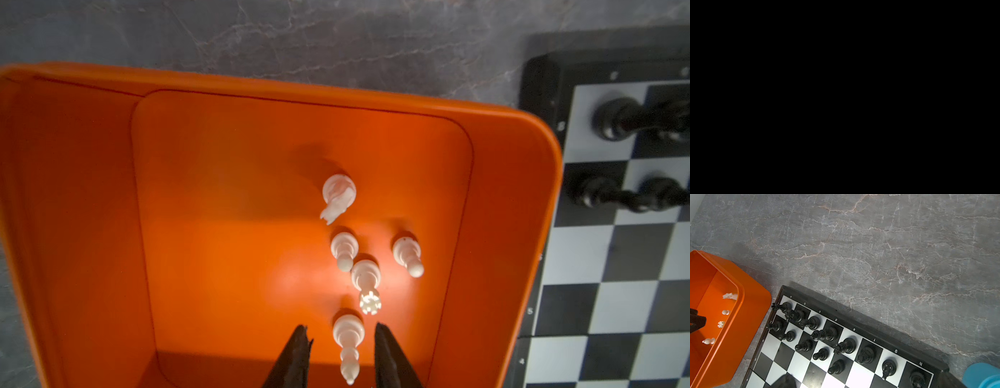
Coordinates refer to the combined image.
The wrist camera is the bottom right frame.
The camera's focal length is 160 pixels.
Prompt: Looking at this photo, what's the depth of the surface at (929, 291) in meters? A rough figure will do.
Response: 0.21 m

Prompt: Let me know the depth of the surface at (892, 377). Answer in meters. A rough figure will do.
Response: 0.20 m

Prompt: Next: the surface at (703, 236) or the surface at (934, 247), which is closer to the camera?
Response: the surface at (934, 247)

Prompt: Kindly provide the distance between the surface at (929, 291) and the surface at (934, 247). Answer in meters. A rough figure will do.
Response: 0.06 m

